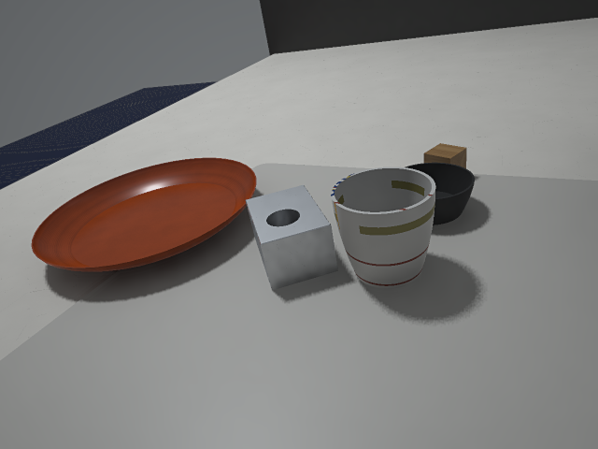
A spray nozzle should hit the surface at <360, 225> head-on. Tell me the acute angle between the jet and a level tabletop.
about 3 deg
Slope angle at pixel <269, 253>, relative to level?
about 90 deg
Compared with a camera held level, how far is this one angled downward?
about 30 deg
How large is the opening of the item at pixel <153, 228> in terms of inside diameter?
about 17.5 centimeters
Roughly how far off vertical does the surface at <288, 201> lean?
about 90 deg
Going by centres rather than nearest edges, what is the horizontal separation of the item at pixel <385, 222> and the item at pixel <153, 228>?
about 19.9 centimeters
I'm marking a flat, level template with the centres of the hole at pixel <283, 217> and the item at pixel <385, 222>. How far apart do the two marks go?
about 6.1 centimeters
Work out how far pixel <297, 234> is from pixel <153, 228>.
about 15.0 centimeters
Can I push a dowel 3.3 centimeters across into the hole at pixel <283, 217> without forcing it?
nope
